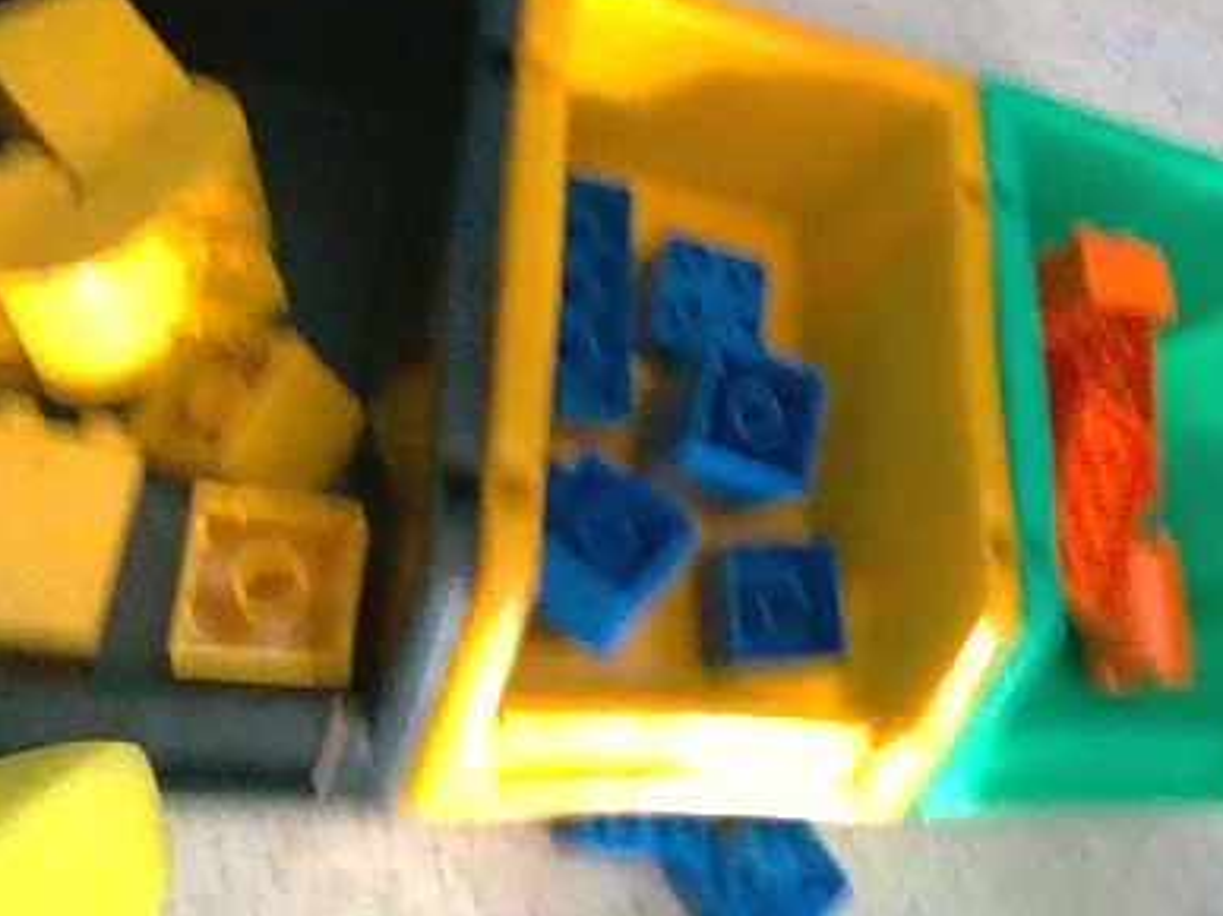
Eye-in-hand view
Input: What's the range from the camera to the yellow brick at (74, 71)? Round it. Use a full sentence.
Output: Along the camera's viewing axis, the yellow brick at (74, 71) is 25 cm out.
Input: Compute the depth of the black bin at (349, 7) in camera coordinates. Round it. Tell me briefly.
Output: The black bin at (349, 7) sits 27 cm from the camera.
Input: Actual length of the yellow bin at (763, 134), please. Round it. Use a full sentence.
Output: At full length, the yellow bin at (763, 134) measures close to 18 cm.
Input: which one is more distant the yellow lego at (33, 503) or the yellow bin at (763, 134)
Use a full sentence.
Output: For the yellow lego at (33, 503) versus the yellow bin at (763, 134), the deeper object is the yellow bin.
